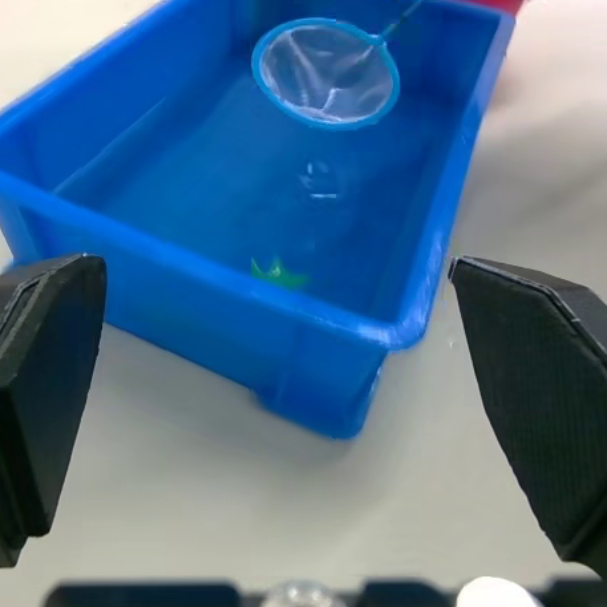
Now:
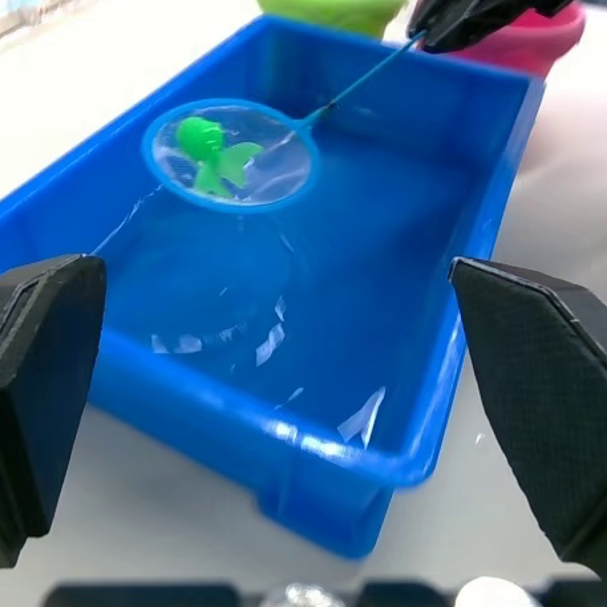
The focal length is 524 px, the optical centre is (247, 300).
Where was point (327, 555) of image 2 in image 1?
[320, 439]
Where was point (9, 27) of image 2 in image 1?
out of view
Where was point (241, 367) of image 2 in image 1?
hidden
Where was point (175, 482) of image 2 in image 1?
[179, 380]
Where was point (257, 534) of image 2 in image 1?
[256, 422]
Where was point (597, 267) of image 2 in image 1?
[558, 202]
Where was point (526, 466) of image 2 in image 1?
on the gripper
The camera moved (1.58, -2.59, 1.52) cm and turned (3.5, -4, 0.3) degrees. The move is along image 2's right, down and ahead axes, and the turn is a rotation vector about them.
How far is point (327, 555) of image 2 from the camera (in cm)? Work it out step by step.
Same point in image 1: (320, 439)
Lens distortion: small
Corrected for the turn = (320, 439) rotated by (-3.5, 4, -0.3) degrees = (360, 475)
Shift in y = 475 - 555 = -80 px
Pixels from centre = 475 - 300 = 175 px
Depth = (focal length * move down - pixels from centre * move ahead) / shift = (524 * (-2.59) - 175 * 1.52) / (-80) = (-1357.16 - 266) / (-80) = -1623.16 / (-80) = 20.3 cm
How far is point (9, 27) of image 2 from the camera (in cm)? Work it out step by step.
Same point in image 1: out of view, so can't triangulate
Depth ≈ 53.1 cm
